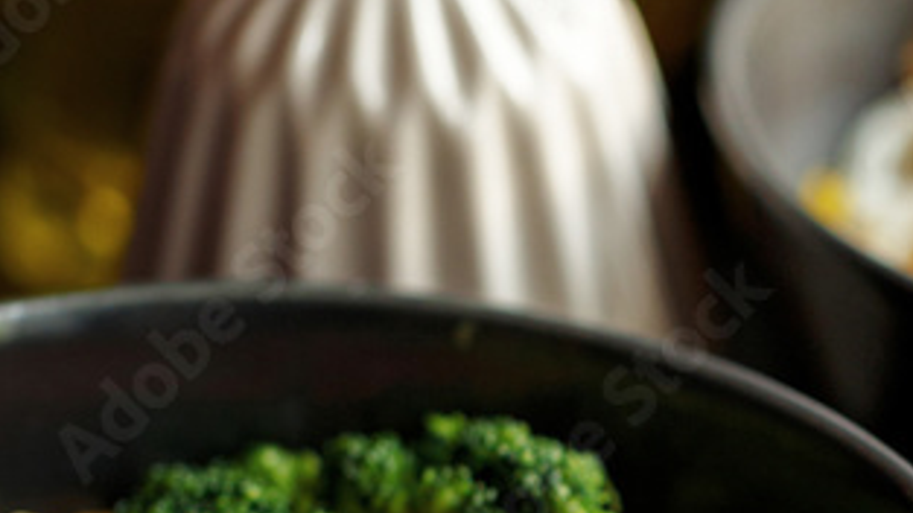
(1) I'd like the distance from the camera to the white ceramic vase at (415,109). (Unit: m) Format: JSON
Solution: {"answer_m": 0.663}
